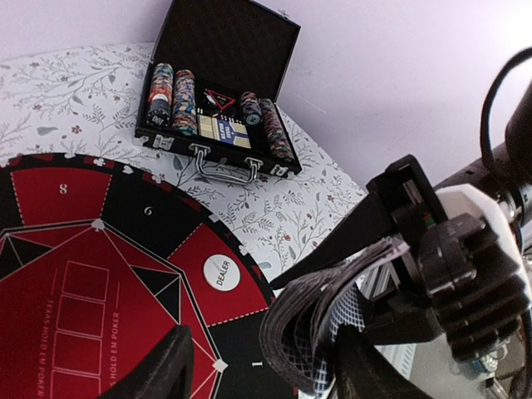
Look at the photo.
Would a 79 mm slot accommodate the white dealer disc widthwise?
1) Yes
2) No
1

